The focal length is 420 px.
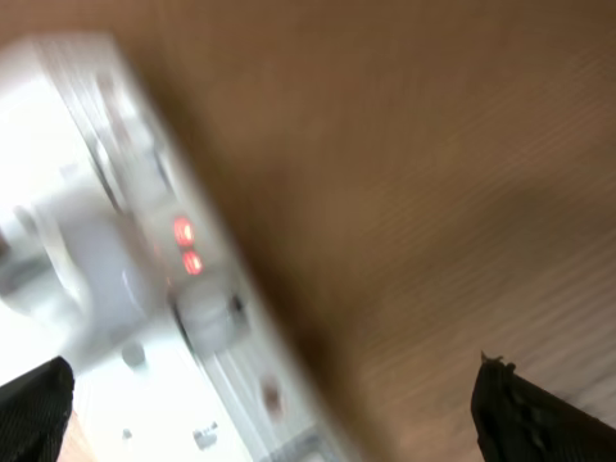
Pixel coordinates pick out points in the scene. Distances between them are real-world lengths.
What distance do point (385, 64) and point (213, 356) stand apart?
0.379 feet

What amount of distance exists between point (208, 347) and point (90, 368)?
0.039m

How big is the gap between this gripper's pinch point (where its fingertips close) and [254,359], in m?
0.031

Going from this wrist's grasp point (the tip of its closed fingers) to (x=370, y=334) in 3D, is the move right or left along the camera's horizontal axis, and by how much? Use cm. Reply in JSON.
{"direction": "right", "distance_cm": 2.9}

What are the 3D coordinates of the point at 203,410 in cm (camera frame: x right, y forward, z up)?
(-3.1, 12.0, -5.3)

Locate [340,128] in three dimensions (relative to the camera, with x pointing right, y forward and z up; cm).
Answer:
(1.1, 15.0, 3.6)

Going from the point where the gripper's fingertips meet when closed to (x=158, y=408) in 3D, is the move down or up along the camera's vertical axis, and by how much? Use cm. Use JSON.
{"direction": "down", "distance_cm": 1.9}

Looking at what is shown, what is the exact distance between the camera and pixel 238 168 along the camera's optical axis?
0.498 feet

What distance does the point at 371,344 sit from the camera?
0.463 feet

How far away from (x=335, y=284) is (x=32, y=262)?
0.333ft

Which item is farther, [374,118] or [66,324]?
[374,118]

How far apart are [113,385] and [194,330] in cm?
3.1

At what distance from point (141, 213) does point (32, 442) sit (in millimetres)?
70

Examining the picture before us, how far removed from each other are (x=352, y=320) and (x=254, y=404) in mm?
43

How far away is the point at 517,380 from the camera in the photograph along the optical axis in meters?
0.084

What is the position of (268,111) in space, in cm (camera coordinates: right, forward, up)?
(-1.5, 15.3, 4.4)

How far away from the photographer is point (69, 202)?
0.427 ft

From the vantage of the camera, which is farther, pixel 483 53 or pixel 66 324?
pixel 483 53

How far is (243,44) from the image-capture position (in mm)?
157

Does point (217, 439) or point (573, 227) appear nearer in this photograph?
point (217, 439)

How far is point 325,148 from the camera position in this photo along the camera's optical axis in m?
0.150

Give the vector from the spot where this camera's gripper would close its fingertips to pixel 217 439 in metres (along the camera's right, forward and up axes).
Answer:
(-0.018, 0.024, -0.026)

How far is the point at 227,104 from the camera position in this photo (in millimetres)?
155

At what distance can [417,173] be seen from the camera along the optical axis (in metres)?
0.146

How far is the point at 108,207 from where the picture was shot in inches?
5.07
